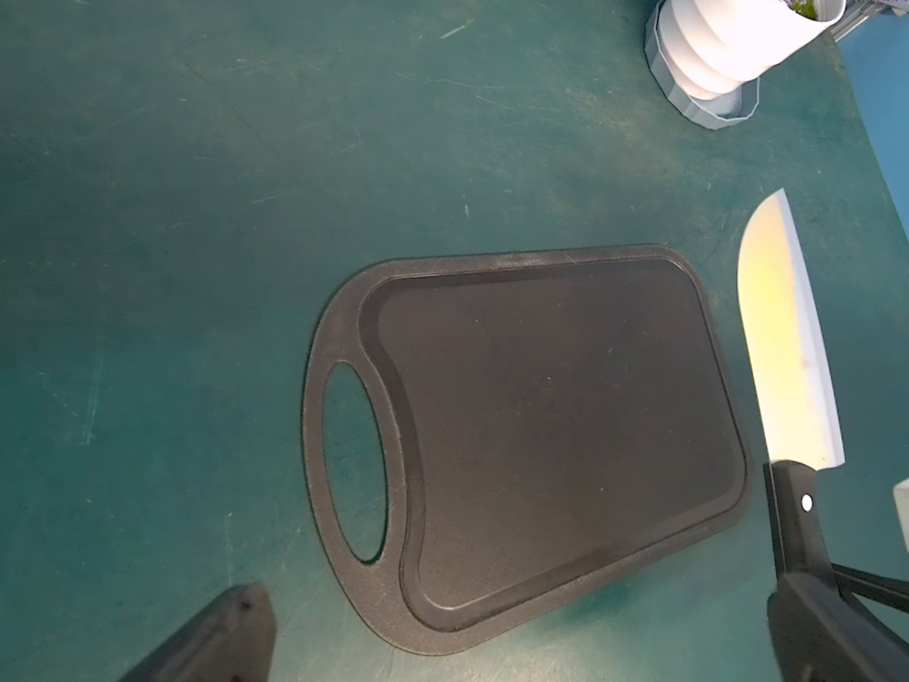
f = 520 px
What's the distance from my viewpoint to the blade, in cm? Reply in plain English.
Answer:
From where the picture was taken, the blade is about 28.3 cm away.
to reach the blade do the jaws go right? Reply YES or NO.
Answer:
YES
